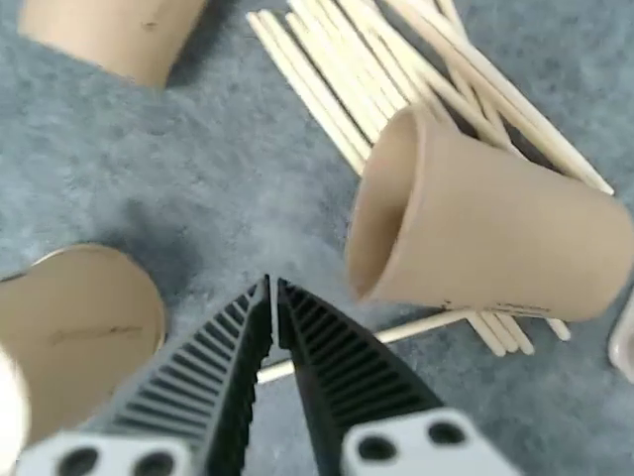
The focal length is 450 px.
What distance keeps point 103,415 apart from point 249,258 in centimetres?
12.9

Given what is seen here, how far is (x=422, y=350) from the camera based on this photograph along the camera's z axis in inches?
8.03

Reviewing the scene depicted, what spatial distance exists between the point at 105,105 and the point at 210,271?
0.284ft

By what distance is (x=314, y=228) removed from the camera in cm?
20.7

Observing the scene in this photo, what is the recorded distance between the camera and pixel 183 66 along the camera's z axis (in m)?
0.20

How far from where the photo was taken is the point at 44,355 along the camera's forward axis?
142mm

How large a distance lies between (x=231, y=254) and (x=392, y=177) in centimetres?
8.4

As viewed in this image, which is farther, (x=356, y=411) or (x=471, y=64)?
(x=471, y=64)

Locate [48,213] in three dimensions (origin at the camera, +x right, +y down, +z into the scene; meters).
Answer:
(-0.118, -0.009, 0.204)

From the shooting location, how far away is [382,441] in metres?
0.07

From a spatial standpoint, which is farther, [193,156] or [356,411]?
[193,156]

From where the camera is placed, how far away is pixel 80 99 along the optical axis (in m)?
0.20

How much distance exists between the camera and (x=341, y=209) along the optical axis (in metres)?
0.21

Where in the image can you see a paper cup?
(495, 249)

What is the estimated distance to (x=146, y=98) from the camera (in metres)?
0.20

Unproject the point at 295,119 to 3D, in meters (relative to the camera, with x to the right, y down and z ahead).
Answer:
(-0.006, -0.052, 0.202)

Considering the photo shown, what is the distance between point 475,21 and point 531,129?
54 mm
